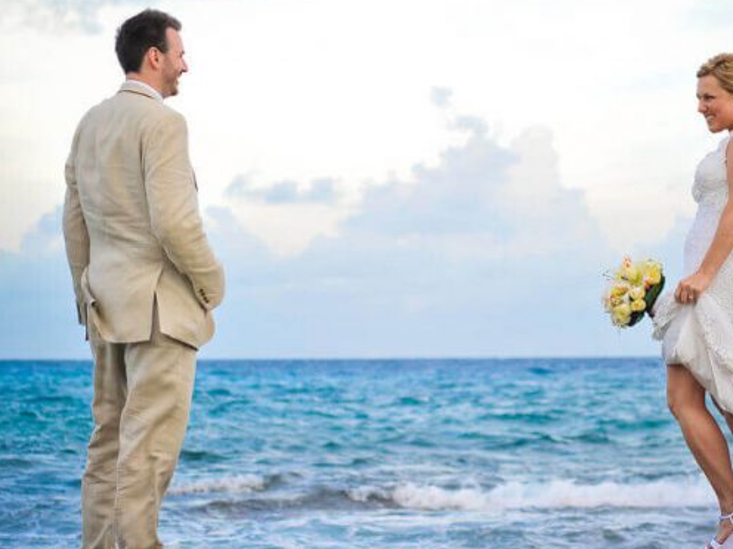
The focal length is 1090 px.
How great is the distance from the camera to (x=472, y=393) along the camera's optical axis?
31.2 metres

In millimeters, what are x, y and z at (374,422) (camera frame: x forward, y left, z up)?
(23009, -176, -3139)

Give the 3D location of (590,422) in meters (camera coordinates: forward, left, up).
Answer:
(21.80, -4.53, -3.01)

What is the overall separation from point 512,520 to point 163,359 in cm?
827

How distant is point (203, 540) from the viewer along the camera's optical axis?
10.3 metres

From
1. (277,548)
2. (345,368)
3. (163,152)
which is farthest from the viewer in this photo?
(345,368)

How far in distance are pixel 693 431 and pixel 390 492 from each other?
30.3ft

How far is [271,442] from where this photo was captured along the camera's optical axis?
1930 centimetres

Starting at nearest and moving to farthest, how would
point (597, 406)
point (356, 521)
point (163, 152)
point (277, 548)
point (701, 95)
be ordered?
point (163, 152)
point (701, 95)
point (277, 548)
point (356, 521)
point (597, 406)

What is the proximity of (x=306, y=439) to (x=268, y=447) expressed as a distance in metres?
1.31

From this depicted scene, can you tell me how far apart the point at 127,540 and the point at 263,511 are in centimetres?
846

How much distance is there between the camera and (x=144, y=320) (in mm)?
3965

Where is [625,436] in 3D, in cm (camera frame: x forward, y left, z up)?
(1955, -471, -294)

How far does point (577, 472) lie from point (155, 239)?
12.6 m

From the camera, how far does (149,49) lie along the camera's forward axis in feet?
13.4

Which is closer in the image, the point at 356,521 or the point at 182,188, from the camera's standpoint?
the point at 182,188

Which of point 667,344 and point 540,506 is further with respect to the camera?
point 540,506

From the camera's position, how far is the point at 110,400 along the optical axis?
165 inches

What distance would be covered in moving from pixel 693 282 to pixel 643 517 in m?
7.74

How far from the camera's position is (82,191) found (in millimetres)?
4122

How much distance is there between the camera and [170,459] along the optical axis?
13.4ft

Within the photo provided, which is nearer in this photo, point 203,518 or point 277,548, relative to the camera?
point 277,548

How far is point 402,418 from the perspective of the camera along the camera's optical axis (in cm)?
2395
